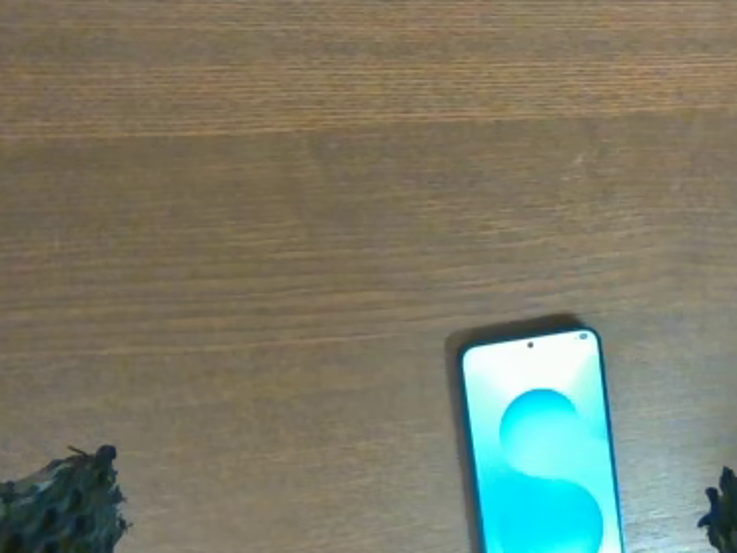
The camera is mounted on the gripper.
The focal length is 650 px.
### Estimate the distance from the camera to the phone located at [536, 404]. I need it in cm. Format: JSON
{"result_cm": 32.9}

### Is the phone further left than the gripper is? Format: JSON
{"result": false}

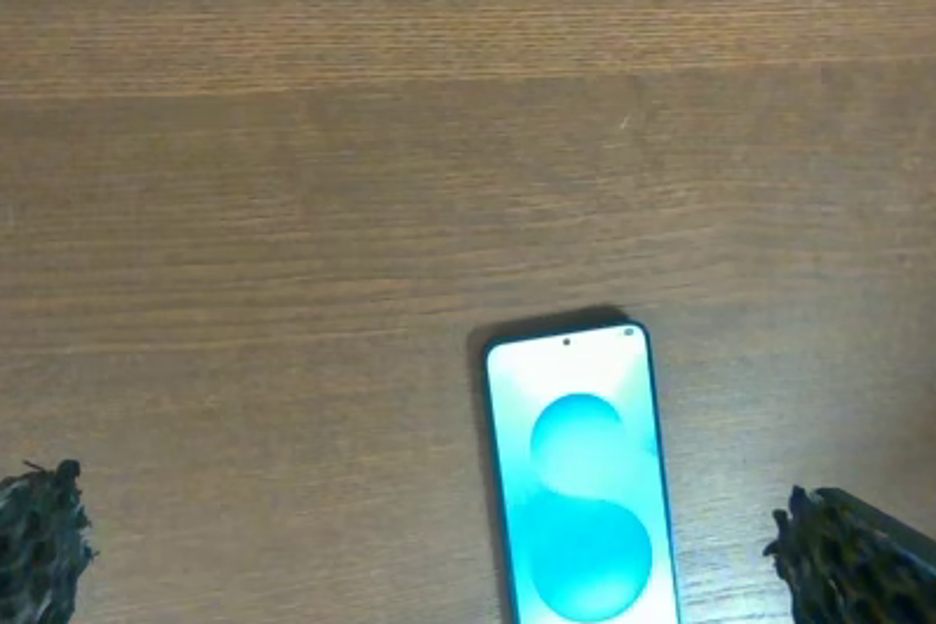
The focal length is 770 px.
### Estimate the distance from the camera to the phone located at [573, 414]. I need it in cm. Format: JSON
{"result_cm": 32.9}

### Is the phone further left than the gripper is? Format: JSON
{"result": false}

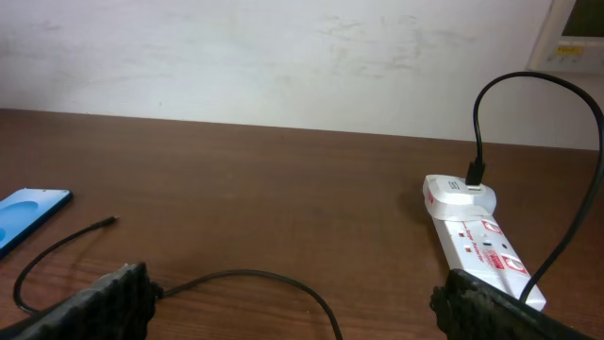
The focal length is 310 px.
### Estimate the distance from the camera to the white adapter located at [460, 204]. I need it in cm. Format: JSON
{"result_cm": 33.5}

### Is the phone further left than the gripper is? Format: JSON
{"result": true}

